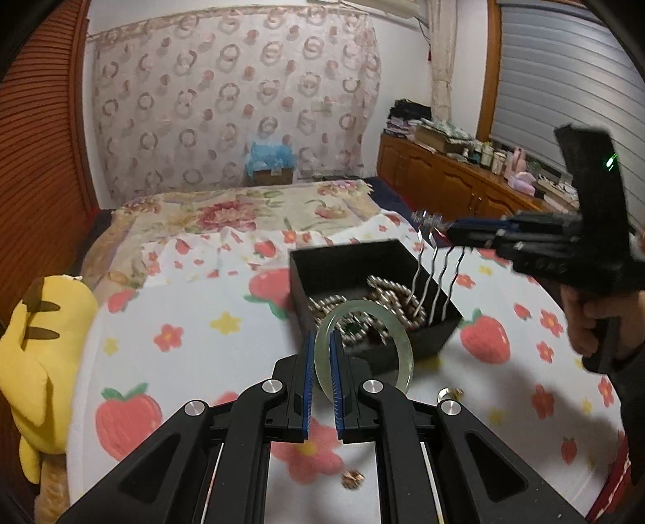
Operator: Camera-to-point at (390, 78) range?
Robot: around 1717 millimeters
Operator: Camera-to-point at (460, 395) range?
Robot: around 187 millimeters
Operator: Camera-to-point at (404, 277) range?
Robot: around 276 millimeters
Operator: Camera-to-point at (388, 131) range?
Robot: around 2004 millimeters
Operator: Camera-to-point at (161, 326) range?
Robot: around 228 millimeters
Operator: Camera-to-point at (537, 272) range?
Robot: around 115 millimeters
